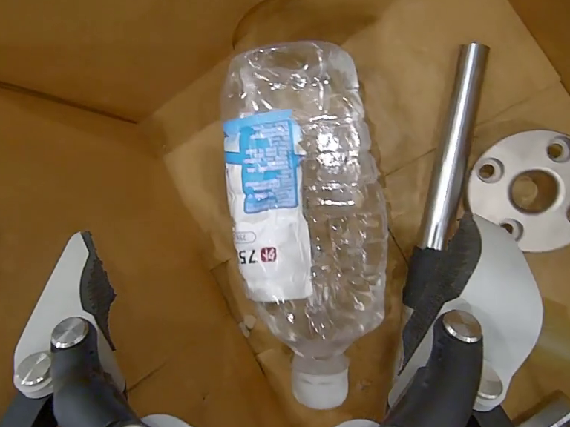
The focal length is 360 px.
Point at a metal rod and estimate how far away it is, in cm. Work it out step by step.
Position in the image: (452, 152)
Opposite edges: (433, 248), (475, 42)
Apparent size = √((475 − 433)² + (248 − 42)²) = 210 px
Physical size ≈ 10.9 cm
Distance from the camera = focal length × physical size / apparent size = 360 × 10.9 / 210 = 18.7 cm
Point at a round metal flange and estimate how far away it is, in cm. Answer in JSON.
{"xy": [538, 184], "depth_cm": 17.6}
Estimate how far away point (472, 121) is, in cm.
17.9
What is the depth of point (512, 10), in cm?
17.8
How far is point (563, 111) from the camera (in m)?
0.174
